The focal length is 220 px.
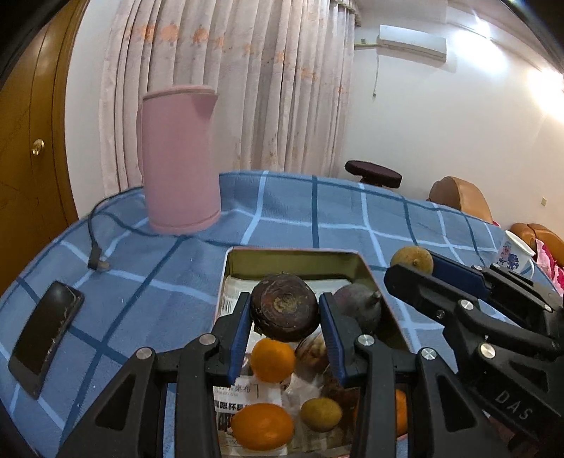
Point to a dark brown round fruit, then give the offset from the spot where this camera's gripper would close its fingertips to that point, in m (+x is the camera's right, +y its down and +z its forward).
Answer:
(284, 312), offset (0.000, -0.001, -0.028)

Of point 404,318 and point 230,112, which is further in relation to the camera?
point 230,112

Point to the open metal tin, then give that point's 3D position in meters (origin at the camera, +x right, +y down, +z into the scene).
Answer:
(293,260), at (0.010, 0.019, 0.237)

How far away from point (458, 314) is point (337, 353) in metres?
0.05

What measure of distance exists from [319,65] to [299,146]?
82.8 cm

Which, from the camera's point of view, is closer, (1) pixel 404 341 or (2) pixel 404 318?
(1) pixel 404 341

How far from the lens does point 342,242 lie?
34.3 cm

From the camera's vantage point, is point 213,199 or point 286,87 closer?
point 213,199

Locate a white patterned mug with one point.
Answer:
(515, 252)

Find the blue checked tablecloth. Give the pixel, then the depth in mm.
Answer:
(353, 218), 394 mm

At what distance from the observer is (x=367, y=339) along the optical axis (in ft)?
0.25

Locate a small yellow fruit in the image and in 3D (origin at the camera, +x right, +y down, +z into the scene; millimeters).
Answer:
(321,414), at (25, 113, 109)

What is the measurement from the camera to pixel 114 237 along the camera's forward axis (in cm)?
26.7

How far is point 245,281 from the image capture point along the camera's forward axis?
242 mm

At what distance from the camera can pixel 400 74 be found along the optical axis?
5.359ft

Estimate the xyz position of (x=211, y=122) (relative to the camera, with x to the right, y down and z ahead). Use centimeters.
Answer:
(-10.8, -17.8, 27.2)

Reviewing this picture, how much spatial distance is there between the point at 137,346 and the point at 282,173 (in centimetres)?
40.2

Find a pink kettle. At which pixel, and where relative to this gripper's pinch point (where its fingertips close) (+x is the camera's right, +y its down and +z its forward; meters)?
[178, 159], offset (-0.148, -0.152, 0.131)

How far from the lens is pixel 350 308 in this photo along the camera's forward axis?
0.565ft

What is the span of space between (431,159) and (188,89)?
261.0cm

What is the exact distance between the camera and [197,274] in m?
0.24

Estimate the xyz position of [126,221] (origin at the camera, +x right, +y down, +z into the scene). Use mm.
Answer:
(-278, -39, 309)

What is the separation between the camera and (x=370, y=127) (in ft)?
7.11
